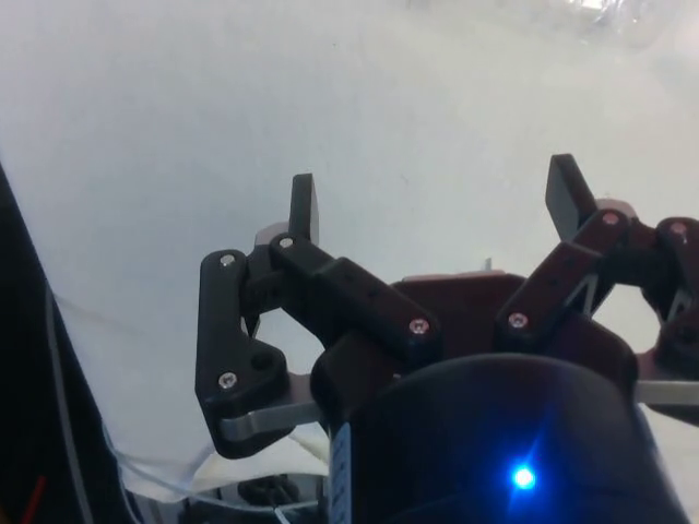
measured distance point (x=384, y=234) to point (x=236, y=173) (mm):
124
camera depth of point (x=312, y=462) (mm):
683
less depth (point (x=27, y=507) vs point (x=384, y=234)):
point (x=384, y=234)
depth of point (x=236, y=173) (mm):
493
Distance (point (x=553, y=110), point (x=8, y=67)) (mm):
365
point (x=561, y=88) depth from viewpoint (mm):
444
